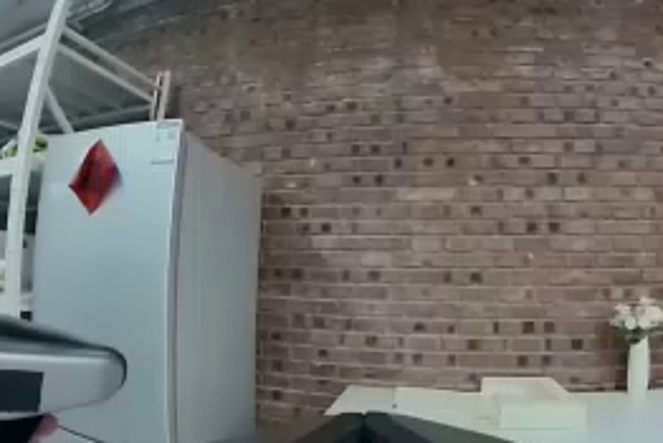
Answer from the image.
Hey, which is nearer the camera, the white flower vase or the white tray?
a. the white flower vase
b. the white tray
b
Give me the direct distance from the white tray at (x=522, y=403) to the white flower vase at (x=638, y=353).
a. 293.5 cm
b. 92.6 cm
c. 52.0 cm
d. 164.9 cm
c
